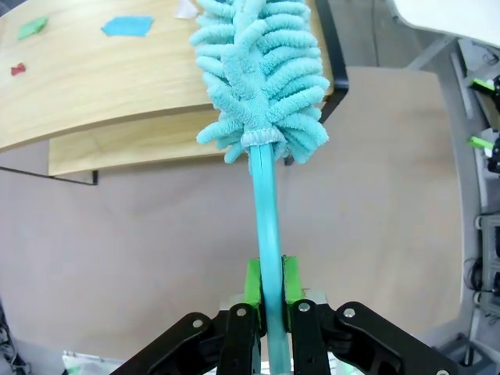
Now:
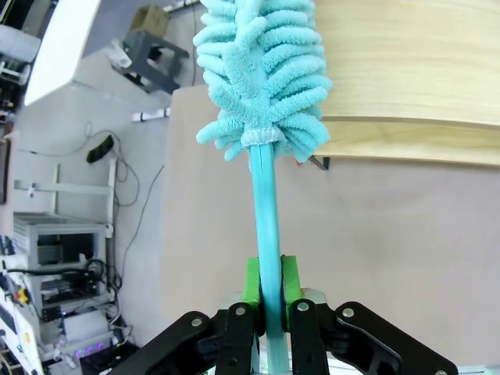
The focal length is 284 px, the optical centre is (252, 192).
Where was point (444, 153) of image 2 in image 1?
[155, 156]
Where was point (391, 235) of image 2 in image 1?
[160, 240]
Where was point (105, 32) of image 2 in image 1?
out of view
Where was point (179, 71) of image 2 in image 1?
hidden
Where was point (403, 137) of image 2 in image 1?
[116, 148]
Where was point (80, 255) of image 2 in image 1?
out of view
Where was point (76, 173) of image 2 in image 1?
out of view
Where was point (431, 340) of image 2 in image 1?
hidden
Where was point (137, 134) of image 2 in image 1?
out of view
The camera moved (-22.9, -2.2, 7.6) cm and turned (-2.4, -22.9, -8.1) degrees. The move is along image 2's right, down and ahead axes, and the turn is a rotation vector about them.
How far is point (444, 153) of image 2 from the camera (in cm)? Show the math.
In image 1: (155, 156)
Lens distortion: too large to triangulate
Estimated depth ~ 31.9 cm
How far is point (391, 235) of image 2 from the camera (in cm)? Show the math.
In image 1: (160, 240)
Lens distortion: too large to triangulate
Estimated depth ~ 48.7 cm
